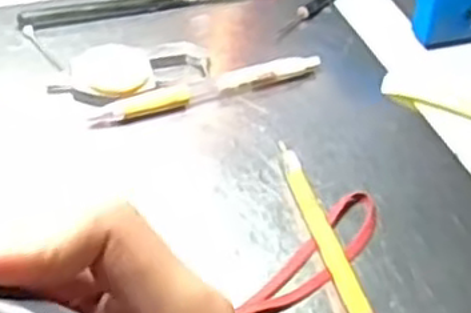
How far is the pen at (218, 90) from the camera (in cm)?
46.0
